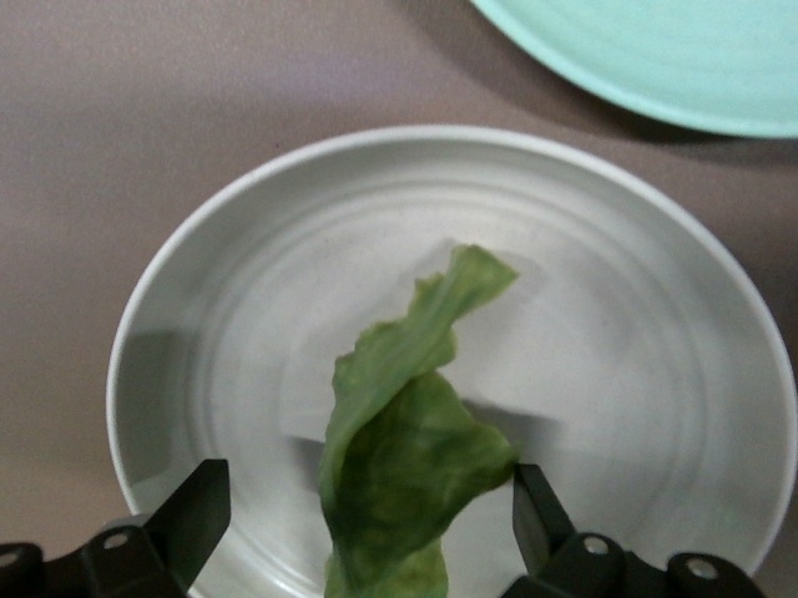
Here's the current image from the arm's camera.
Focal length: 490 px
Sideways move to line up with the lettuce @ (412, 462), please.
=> 1.3 cm right or so.
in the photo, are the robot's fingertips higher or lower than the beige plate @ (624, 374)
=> The robot's fingertips are lower in the photo.
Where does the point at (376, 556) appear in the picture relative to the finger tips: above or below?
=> The point at (376, 556) appears below the finger tips in the picture.
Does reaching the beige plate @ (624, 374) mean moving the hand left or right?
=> Right for the beige plate @ (624, 374).
